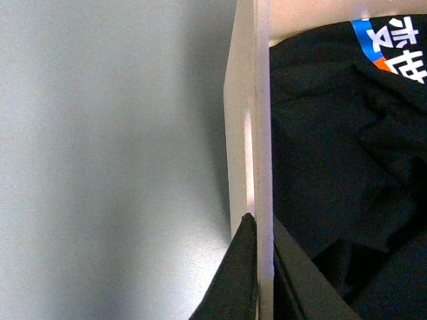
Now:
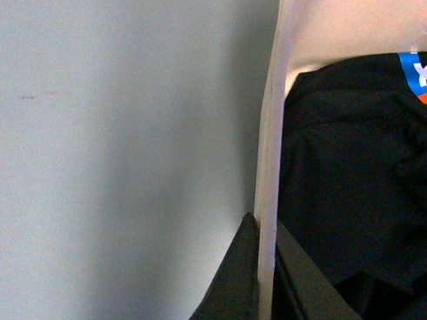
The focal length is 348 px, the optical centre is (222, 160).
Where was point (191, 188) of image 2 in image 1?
[145, 208]
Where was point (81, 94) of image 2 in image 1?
[25, 135]
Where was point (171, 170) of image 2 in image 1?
[124, 194]
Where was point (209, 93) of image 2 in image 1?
[149, 119]
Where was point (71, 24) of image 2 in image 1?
[6, 69]
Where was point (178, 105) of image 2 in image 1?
[122, 133]
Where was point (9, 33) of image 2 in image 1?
out of view
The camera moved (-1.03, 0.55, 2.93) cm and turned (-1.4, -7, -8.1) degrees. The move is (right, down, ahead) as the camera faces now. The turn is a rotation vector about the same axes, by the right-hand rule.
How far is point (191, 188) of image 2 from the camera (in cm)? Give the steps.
Match in image 1: (145, 208)
Lens distortion: small
Corrected for the turn = (145, 208) rotated by (1.4, 7, 8.1) degrees = (183, 190)
Disparity in x = 183 − 191 = -8 px, too small to triangulate
Depth by eye ≈ 31.0 cm
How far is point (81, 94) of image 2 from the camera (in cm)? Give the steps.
Match in image 1: (25, 135)
Lens distortion: small
Corrected for the turn = (25, 135) rotated by (1.4, 7, 8.1) degrees = (83, 105)
Disparity in y = 105 − 94 = 11 px
Pixels from centre = 105 − 160 = -55 px
Depth = (focal length × move down − pixels from centre × move ahead) ÷ disparity = (348 × 0.55 − (-55) × 2.93) ÷ 11 = (191.4 − (-161.15)) ÷ 11 = 352.55 ÷ 11 = 32.1 cm
